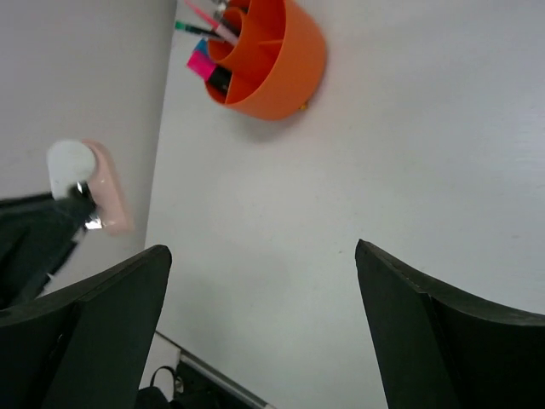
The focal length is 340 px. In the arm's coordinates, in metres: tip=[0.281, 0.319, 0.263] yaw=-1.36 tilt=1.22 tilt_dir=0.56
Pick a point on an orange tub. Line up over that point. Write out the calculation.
Orange tub: pixel (286, 50)
Spot straight below the gripper: (439, 263)
Error right in the image ~ -0.096 m
Error up in the image ~ 0.223 m
Image right, in the arm's axes = (cos(yaw), sin(yaw)) = (cos(-1.36), sin(-1.36)) = (0.209, -0.978)
Image up, in the arm's axes = (-sin(yaw), cos(yaw)) = (0.978, 0.209)
Move = error right * image right + error up * image up = -0.096 * (0.209, -0.978) + 0.223 * (0.978, 0.209) = (0.198, 0.140) m
New position = tip + move = (0.281, 0.319) + (0.198, 0.140) = (0.479, 0.459) m
Distance to move = sqrt(0.198**2 + 0.140**2) = 0.242 m
Lined up already (within 0.02 m)? 0.242 >= 0.02, so no
